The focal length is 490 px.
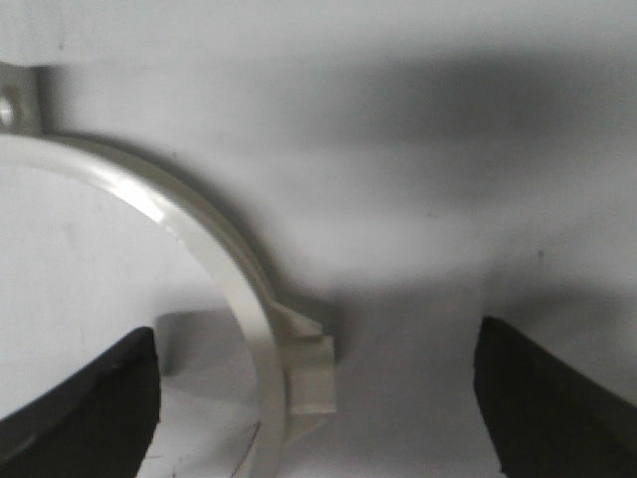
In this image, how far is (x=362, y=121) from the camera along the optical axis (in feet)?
0.409

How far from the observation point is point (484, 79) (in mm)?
124

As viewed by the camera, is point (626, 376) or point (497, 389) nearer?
point (497, 389)

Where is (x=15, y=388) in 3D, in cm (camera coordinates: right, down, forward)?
(-8.0, 4.3, 13.2)

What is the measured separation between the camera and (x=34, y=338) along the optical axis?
0.131m

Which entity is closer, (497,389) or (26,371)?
(497,389)

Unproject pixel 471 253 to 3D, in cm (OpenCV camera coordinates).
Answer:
(4.1, 0.7, 13.0)

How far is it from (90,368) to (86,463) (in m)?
0.017

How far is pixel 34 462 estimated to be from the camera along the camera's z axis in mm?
67

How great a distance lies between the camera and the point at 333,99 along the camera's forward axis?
124mm

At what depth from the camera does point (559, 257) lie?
0.430 feet

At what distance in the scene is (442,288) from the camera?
5.17 inches

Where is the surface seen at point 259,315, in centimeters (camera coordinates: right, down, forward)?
(-1.3, 2.0, 11.2)

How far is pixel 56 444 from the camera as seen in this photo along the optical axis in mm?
73

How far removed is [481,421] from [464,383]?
0.040ft

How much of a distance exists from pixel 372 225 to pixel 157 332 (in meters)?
0.064

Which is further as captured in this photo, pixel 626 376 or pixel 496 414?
pixel 626 376

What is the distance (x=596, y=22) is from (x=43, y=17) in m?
0.135

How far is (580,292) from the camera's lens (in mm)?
133

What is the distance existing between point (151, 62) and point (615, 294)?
0.134 metres

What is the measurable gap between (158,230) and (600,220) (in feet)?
0.378
